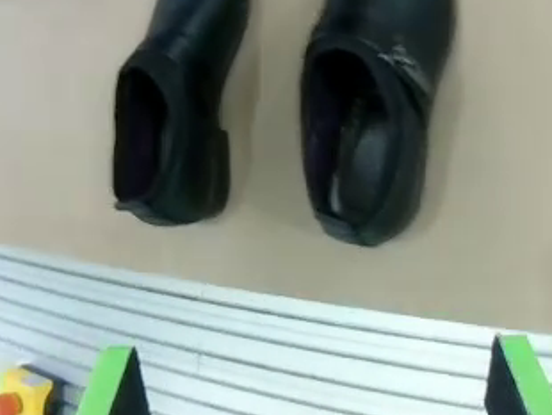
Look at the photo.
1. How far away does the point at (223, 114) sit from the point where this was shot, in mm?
538
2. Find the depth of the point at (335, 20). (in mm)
406
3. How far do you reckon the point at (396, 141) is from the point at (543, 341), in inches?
11.1
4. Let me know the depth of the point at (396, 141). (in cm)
39.5
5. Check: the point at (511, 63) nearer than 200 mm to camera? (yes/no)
No.
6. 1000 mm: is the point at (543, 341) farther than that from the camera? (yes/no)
No.
